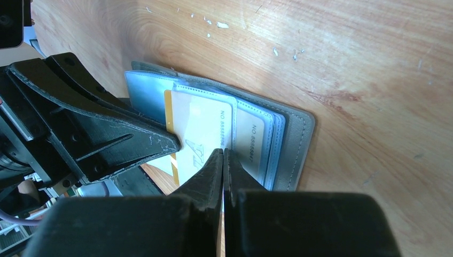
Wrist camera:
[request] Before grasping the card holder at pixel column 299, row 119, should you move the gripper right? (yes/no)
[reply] Yes.
